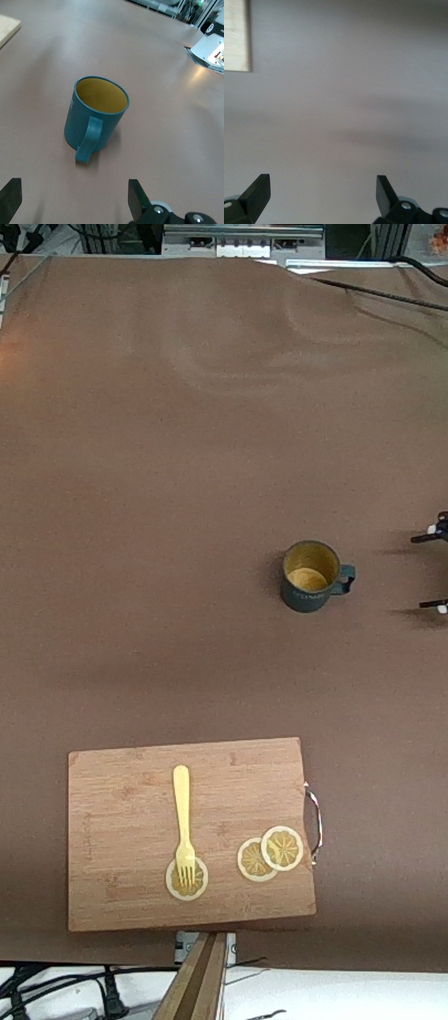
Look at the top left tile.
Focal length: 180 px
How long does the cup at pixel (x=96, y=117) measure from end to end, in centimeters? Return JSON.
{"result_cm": 11.8}

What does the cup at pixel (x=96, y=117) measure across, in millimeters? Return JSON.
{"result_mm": 71}

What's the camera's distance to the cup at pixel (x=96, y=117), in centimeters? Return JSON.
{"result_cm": 22.5}

